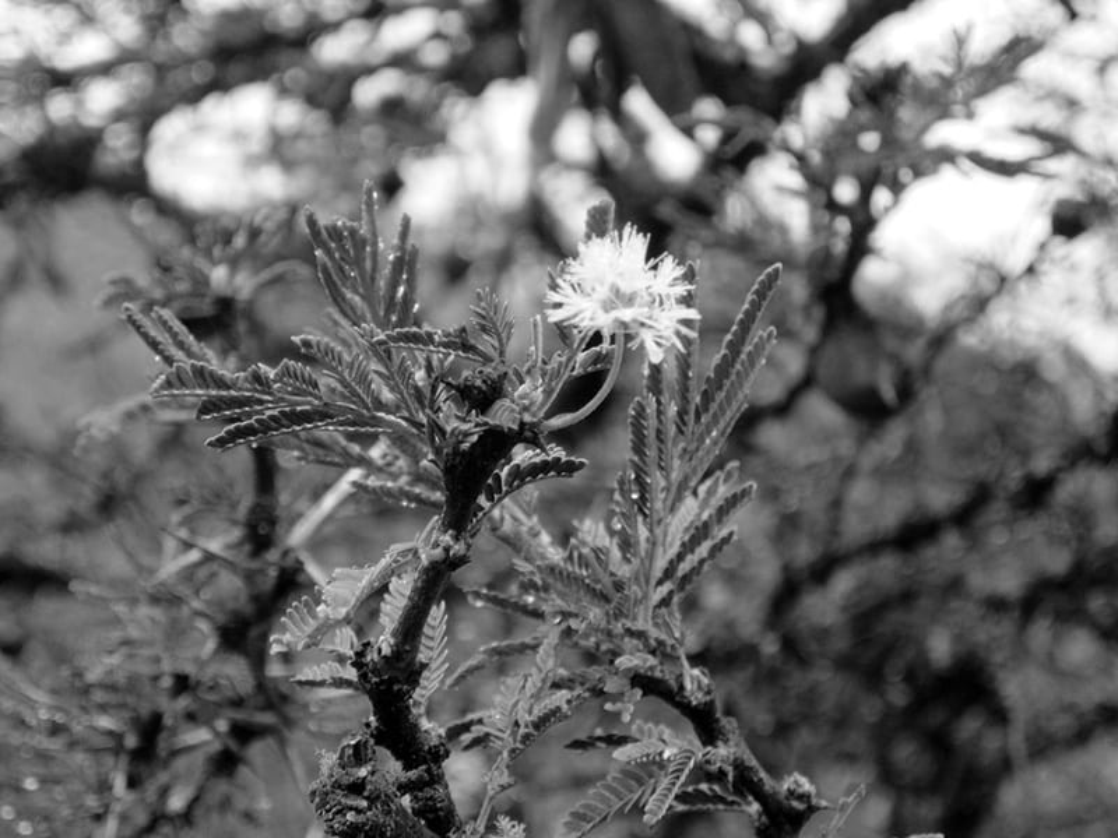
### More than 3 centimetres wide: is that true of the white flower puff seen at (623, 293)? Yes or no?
no

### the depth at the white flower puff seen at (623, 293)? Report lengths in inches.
9.7 inches

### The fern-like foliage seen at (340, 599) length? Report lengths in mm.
22 millimetres

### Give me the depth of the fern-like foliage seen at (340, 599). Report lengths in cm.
25.1 centimetres

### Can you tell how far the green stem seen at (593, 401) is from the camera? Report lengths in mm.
249 millimetres

